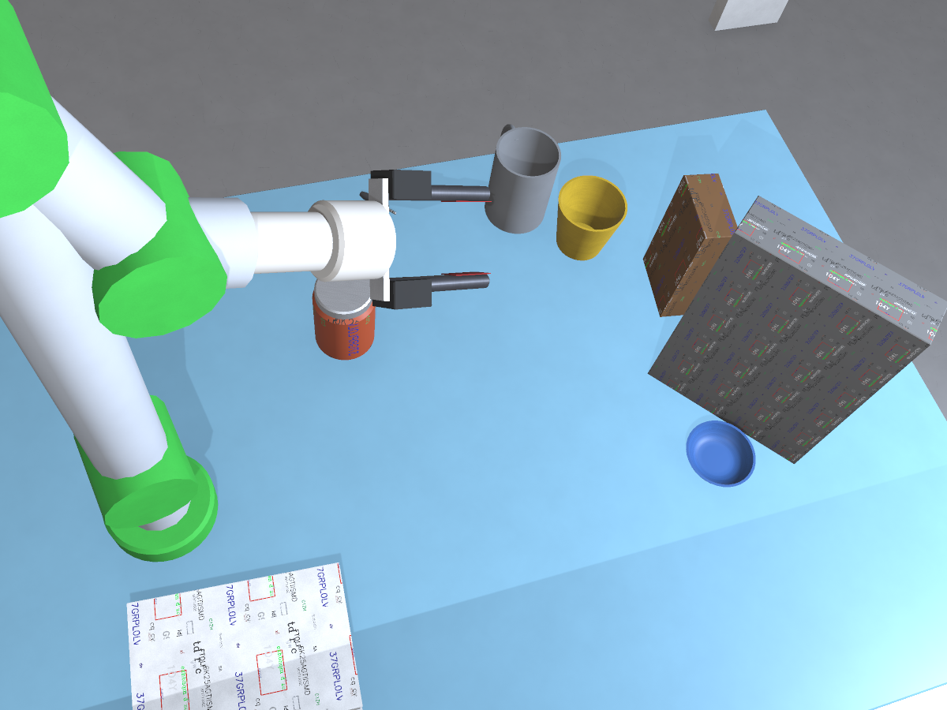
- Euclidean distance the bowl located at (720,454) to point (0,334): 85.5 cm
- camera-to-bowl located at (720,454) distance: 107.7 cm
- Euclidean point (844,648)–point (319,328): 68.0 cm
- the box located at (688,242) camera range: 105.8 cm
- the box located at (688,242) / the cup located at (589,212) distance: 18.2 cm
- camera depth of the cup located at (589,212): 120.2 cm
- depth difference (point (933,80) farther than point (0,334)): 130.9 cm
